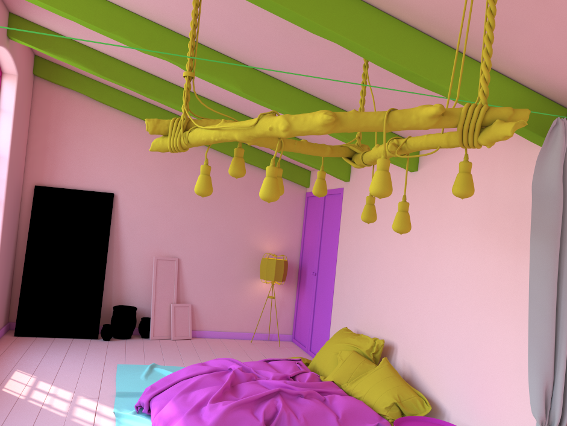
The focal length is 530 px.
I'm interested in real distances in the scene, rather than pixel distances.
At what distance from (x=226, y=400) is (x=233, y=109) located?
379cm

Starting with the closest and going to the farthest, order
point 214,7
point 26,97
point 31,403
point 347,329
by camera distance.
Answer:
point 214,7
point 31,403
point 347,329
point 26,97

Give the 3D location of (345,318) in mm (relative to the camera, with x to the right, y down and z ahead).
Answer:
(825, 1408, 7104)

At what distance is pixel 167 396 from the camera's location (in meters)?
4.97

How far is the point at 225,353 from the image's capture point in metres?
7.80

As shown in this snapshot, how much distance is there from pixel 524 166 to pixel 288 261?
5.43 meters

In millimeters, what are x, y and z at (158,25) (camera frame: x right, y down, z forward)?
(-1162, -1739, 4960)

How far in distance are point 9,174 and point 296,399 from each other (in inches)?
195

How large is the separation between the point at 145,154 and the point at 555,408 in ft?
22.2

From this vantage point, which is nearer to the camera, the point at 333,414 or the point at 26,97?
the point at 333,414

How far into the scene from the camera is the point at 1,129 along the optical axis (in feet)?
22.9

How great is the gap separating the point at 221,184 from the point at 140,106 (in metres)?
1.78

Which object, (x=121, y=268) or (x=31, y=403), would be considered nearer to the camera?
(x=31, y=403)

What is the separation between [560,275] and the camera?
3.47m

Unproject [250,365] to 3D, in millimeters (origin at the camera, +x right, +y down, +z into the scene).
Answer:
(-360, 1660, 5778)

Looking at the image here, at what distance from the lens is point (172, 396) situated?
4.94 m

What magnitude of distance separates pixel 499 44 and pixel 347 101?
2011 millimetres

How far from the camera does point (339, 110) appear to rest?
5.45m

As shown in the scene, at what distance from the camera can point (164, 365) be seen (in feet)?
22.4

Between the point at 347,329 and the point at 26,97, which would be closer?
the point at 347,329

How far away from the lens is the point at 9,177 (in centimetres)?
712

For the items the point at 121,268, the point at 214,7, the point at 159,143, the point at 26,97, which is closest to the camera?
the point at 159,143

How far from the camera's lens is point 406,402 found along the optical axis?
4860 millimetres
